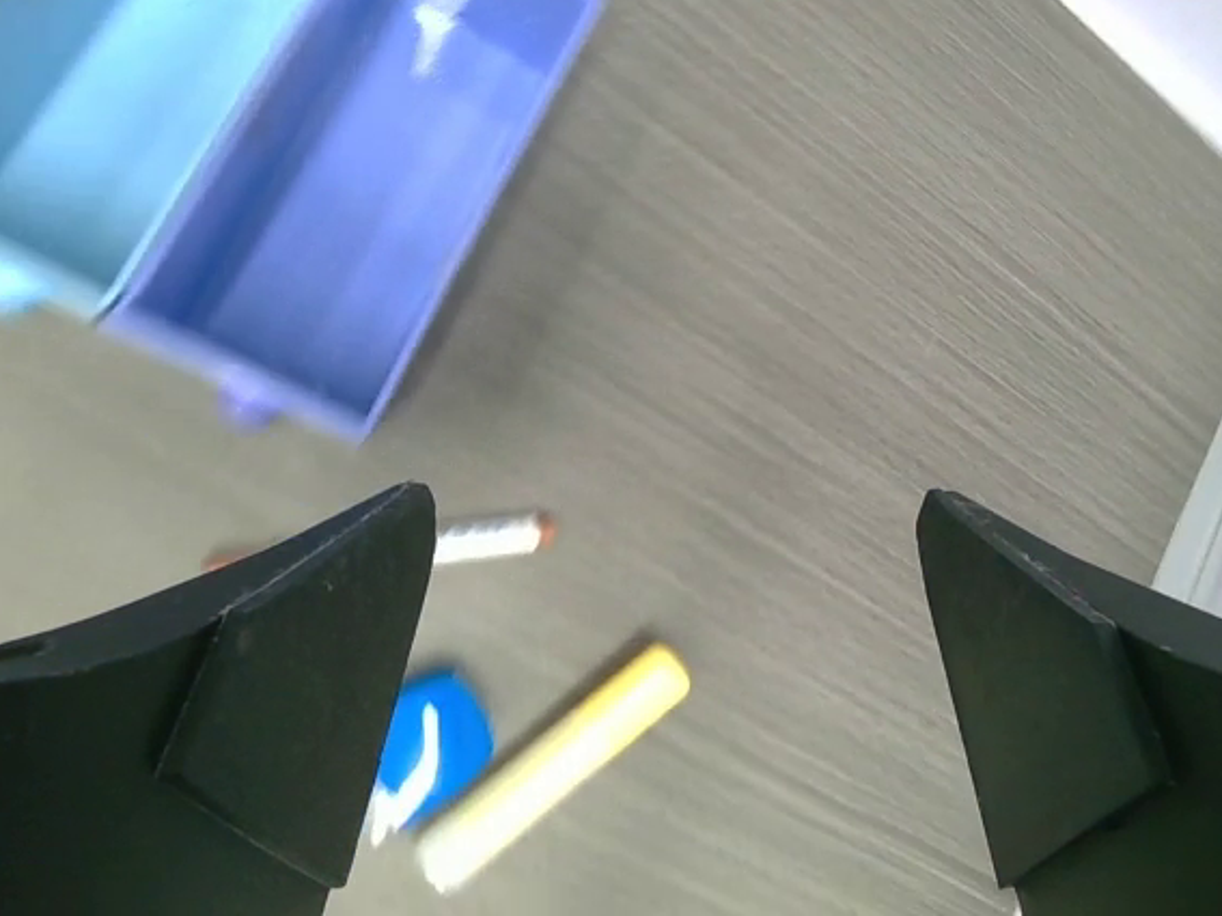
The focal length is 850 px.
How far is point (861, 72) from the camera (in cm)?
39.5
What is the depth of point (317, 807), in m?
0.104
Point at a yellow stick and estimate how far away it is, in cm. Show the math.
Location: (604, 723)
Endpoints: (425, 871), (678, 660)
Size in pixels = sqrt((678 - 425)^2 + (871 - 660)^2) = 329 px
Physical size: about 11.8 cm
Distance from the camera = focal length * physical size / size in pixels = 850 * 11.8 / 329 = 30.5 cm
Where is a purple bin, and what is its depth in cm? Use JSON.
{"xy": [298, 274], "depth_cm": 31.0}
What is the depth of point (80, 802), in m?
0.064
